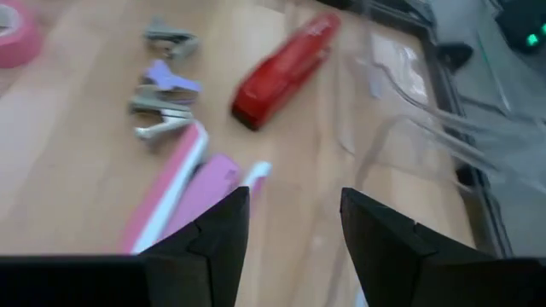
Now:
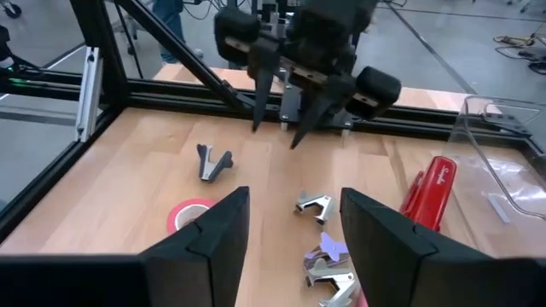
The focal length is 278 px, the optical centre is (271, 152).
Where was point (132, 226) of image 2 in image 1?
out of view
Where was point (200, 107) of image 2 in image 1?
out of view
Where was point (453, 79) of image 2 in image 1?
out of view
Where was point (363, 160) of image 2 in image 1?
[255, 12]
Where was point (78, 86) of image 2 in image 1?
out of view
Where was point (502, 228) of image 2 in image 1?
[369, 101]
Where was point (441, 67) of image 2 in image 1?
out of view
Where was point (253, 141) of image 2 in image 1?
out of view
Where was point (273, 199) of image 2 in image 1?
[124, 28]
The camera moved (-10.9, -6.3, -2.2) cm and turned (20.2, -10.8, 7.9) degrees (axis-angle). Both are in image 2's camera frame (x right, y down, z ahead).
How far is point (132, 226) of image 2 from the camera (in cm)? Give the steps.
In image 1: out of view, so can't triangulate
Depth ≈ 32.5 cm
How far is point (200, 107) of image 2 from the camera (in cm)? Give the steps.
In image 1: out of view, so can't triangulate
Depth ≈ 49.1 cm
